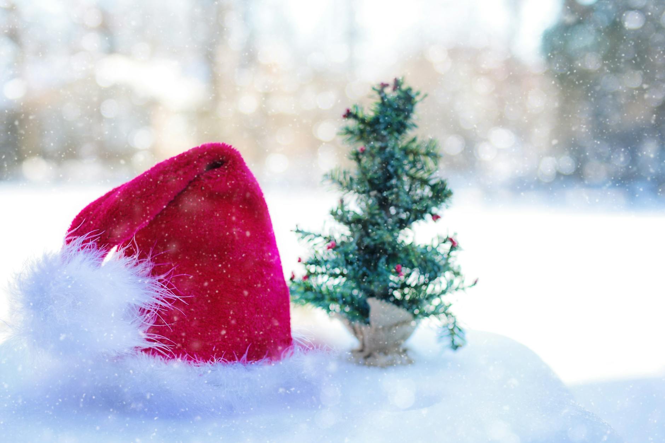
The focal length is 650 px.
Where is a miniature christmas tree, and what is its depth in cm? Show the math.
Location: (384, 224)
Edge pixels: (380, 340), (396, 78)
Apparent span = sqrt((396 - 380)^2 + (340 - 78)^2) = 262 px
True span ≈ 33.0 cm
Distance = focal length * true span / apparent span = 650 * 33.0 / 262 = 81.9 cm
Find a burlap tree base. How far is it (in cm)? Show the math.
Location: (382, 335)
Edge pixels: (370, 365), (394, 305)
Apparent span = sqrt((394 - 370)^2 + (365 - 305)^2) = 65 px
True span ≈ 8.1 cm
Distance = focal length * true span / apparent span = 650 * 8.1 / 65 = 81.0 cm
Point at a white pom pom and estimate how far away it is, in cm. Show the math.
Location: (88, 302)
Edge pixels: (14, 301), (176, 297)
Apparent span = sqrt((176 - 14)^2 + (301 - 297)^2) = 162 px
True span ≈ 15.5 cm
Distance = focal length * true span / apparent span = 650 * 15.5 / 162 = 62.2 cm
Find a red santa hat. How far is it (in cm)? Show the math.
Location: (193, 257)
Edge pixels: (129, 181), (272, 359)
Apparent span = sqrt((272 - 129)^2 + (359 - 181)^2) = 228 px
True span ≈ 24.1 cm
Distance = focal length * true span / apparent span = 650 * 24.1 / 228 = 68.7 cm
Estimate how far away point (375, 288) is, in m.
0.808
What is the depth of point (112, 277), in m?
0.634
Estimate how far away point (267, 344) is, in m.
0.699
